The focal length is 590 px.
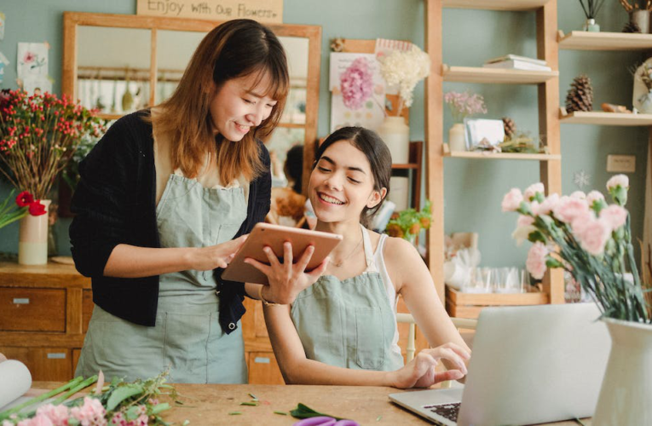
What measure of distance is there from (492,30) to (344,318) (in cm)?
236

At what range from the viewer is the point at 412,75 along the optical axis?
297 centimetres

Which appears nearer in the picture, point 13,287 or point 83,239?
point 83,239

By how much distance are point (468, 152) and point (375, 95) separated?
633 millimetres

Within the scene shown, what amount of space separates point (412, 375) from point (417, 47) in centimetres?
216

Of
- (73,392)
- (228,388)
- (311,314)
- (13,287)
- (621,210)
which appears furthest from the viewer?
(13,287)

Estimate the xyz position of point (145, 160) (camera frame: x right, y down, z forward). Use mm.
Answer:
(-451, -131, 1482)

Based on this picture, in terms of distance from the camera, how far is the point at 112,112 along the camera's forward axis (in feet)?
10.5

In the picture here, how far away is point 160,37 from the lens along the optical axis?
3.17 m

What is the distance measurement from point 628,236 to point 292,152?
246cm

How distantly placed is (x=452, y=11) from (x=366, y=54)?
55 cm

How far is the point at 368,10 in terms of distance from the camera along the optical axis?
10.8ft

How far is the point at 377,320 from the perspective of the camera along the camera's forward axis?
1.61 meters

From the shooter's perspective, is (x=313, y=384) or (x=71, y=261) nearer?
(x=313, y=384)

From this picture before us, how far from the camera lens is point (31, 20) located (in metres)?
3.16

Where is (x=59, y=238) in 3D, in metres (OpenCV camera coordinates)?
(-1.44, 0.14, 3.21)

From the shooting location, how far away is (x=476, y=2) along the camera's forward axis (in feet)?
10.2

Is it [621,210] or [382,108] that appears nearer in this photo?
[621,210]

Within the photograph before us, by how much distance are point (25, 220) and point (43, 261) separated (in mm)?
220

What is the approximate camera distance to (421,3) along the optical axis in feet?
10.8

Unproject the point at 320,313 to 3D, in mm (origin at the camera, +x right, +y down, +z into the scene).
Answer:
(-16, 272, 1603)

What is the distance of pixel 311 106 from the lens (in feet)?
10.7

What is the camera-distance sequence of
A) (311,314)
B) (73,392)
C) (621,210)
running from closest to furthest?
1. (621,210)
2. (73,392)
3. (311,314)
